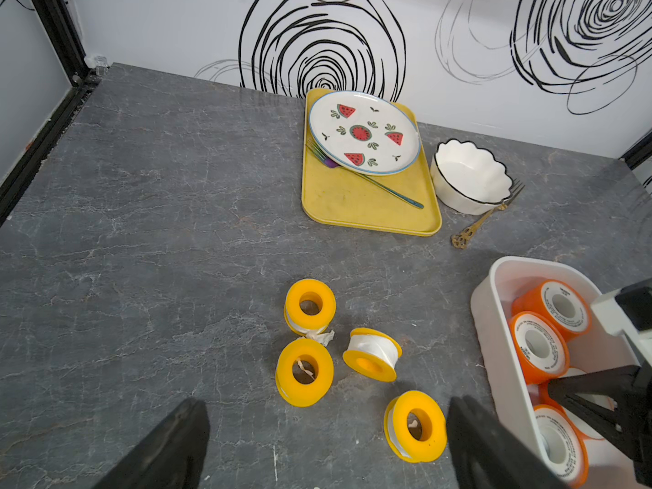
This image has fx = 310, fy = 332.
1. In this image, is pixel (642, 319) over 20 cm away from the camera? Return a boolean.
true
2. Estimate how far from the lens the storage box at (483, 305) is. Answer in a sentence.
The storage box at (483, 305) is at a depth of 38.3 cm.
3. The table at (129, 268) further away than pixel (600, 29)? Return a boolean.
false
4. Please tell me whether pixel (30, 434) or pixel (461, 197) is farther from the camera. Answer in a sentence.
Ranking pixel (30, 434) and pixel (461, 197) by depth, the farther comes out as pixel (461, 197).
